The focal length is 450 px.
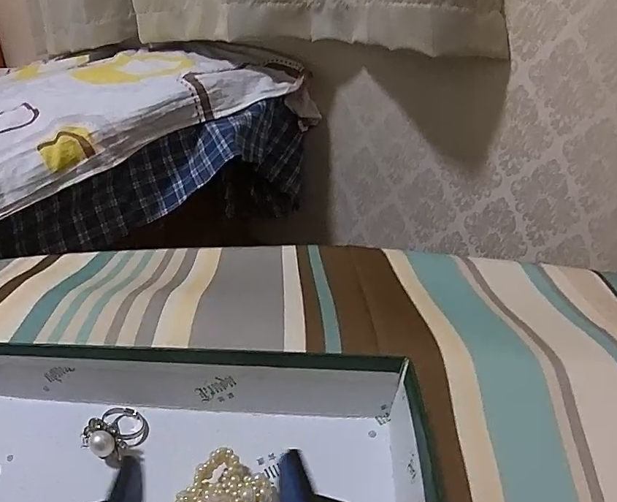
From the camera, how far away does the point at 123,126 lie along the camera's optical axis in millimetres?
613

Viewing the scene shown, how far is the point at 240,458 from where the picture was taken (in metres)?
0.16

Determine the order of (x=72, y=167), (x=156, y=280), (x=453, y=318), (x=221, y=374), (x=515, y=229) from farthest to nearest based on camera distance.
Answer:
(x=515, y=229), (x=72, y=167), (x=156, y=280), (x=453, y=318), (x=221, y=374)

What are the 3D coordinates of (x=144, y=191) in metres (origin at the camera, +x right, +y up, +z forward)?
(-0.254, 0.102, 0.678)

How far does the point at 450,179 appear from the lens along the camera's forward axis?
0.73 m

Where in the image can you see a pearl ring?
(112, 435)

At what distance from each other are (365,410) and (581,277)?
0.948 ft

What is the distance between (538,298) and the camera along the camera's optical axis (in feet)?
0.99

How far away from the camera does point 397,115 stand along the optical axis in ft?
2.46

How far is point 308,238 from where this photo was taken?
102.4 cm

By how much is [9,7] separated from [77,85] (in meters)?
1.78

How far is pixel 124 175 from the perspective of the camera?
65.1 centimetres

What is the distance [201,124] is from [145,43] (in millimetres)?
467

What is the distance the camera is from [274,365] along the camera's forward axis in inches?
6.64

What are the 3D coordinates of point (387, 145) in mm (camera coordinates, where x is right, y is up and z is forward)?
(146, 193, 790)

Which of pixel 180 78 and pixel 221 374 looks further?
pixel 180 78

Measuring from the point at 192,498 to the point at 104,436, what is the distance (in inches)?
1.79

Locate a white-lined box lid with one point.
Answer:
[120, 362]

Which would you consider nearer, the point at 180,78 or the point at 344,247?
the point at 344,247
